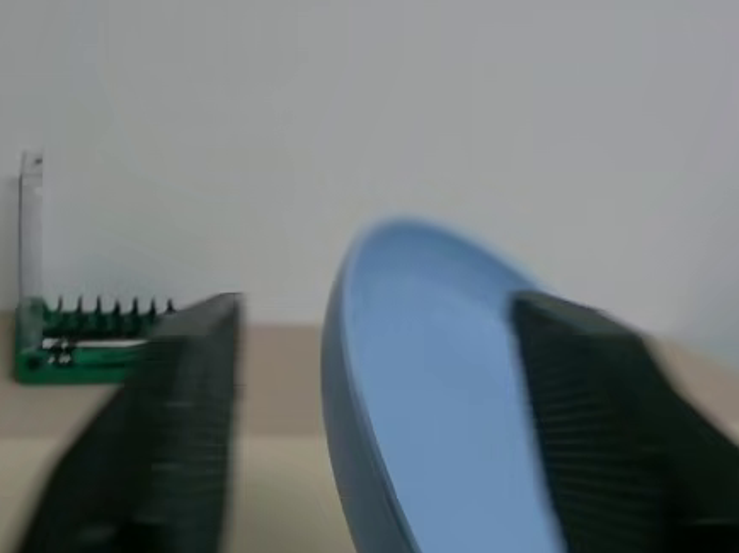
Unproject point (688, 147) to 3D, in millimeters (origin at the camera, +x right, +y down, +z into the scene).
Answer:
(388, -158, 844)

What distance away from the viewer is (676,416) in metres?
0.073

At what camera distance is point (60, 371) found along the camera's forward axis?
518 millimetres

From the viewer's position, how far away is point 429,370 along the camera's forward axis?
23.2 cm

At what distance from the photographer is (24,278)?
0.582m

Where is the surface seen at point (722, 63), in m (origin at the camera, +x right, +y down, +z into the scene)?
(0.420, -0.255, 0.823)

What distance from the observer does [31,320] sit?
0.560m

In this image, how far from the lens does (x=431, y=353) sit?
23.9 cm

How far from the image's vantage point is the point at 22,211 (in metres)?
0.558

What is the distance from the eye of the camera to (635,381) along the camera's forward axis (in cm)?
7.6

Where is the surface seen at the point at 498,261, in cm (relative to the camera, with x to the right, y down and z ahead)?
(5.1, -0.6, 27.8)

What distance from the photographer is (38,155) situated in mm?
562
